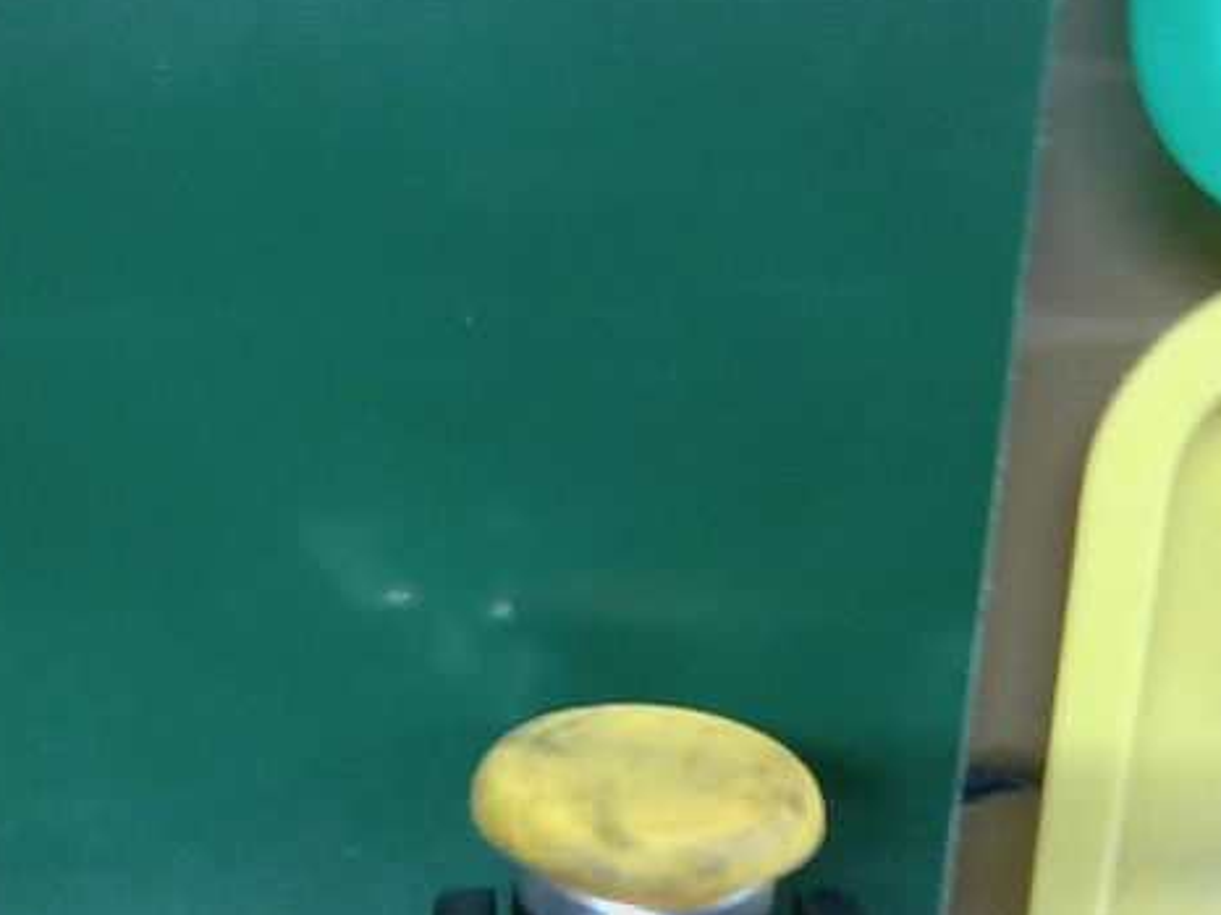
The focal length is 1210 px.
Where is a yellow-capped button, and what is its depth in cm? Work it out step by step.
Position in the image: (669, 808)
Endpoints: (474, 776), (820, 833)
Apparent span = sqrt((820 - 474)^2 + (833 - 776)^2) = 351 px
Real span ≈ 4.0 cm
Depth = focal length * real span / apparent span = 1210 * 4.0 / 351 = 13.8 cm
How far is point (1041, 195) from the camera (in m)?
0.216
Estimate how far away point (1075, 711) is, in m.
0.211
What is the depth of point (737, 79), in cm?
14.5
